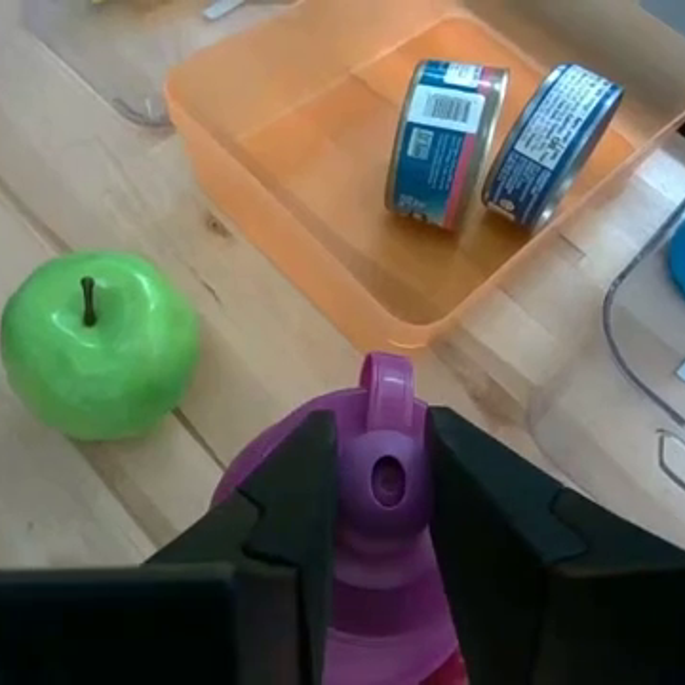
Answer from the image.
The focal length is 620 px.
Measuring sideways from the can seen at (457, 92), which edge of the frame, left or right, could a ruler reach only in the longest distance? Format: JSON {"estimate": "left"}
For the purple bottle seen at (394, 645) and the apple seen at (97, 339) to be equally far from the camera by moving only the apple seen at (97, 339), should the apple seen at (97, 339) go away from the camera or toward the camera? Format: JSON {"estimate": "toward the camera"}
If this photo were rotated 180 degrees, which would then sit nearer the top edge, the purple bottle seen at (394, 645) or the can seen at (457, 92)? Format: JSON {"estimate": "the purple bottle"}
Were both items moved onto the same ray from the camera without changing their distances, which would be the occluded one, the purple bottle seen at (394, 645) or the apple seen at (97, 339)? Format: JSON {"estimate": "the apple"}
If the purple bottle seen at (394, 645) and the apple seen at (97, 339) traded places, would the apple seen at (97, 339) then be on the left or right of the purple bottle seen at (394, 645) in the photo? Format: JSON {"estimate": "right"}
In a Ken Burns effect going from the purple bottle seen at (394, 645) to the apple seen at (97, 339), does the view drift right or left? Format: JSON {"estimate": "left"}
